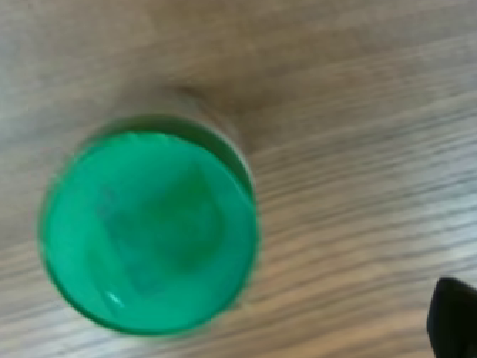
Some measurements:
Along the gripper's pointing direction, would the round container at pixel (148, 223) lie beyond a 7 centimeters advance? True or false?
False
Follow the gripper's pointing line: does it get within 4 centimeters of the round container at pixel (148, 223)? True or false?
True
